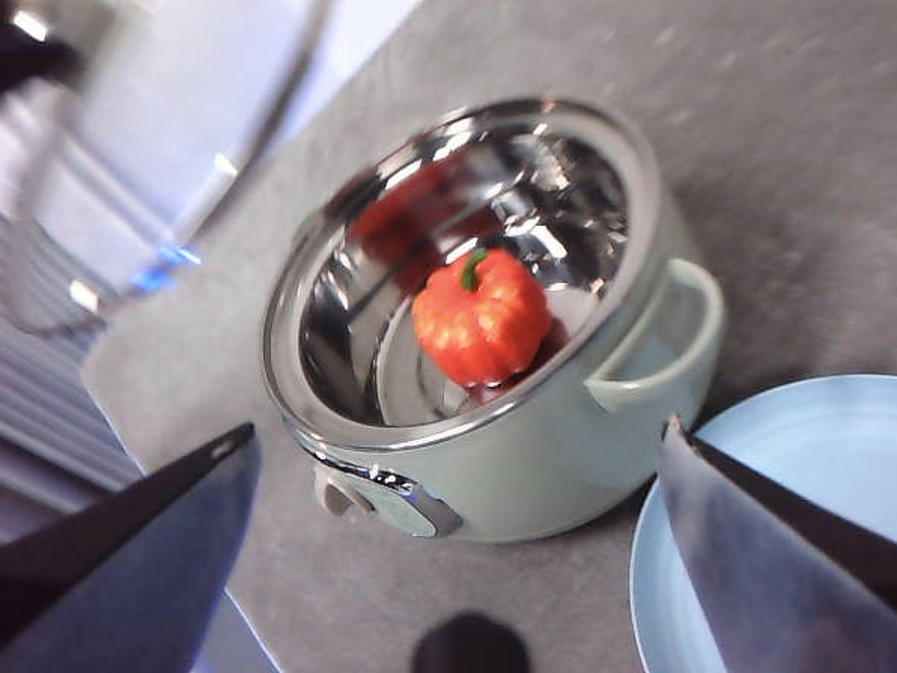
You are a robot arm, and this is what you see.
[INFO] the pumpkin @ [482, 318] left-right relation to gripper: right
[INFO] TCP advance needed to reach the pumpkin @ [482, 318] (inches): 9
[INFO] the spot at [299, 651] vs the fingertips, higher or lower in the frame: lower
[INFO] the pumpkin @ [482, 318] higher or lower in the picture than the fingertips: higher
